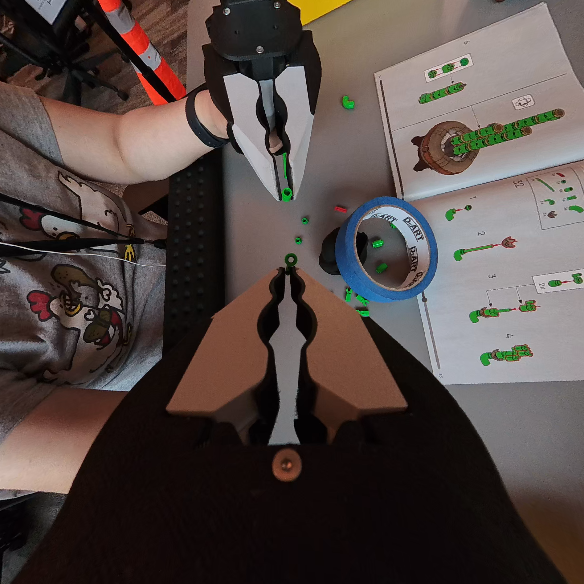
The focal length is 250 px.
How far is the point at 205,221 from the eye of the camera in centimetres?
35.5

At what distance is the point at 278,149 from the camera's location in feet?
0.907

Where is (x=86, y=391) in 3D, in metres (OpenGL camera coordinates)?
(-0.218, -0.105, -0.261)

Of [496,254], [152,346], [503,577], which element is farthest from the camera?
[152,346]

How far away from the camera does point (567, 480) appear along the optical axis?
194 mm

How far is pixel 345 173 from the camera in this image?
0.316 metres

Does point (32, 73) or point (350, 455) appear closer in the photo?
point (350, 455)

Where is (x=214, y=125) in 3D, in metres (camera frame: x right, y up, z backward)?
(-0.093, 0.198, -0.295)

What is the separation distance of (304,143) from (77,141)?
36.2 centimetres

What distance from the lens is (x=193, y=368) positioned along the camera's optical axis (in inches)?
2.98

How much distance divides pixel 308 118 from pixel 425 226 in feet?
0.476

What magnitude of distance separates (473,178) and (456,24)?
0.213 metres

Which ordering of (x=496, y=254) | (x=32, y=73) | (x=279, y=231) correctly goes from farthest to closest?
(x=32, y=73) → (x=279, y=231) → (x=496, y=254)

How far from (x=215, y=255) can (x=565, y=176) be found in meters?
0.377

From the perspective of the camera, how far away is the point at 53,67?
5.692 ft

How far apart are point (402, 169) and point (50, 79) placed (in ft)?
11.313

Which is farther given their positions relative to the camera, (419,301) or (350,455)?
(419,301)

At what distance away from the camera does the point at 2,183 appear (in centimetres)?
27.8

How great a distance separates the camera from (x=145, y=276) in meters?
0.386

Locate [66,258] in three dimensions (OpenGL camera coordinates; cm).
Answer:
(-28.4, 4.2, -31.1)

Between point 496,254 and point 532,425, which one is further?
point 496,254

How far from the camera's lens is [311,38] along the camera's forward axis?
0.646ft
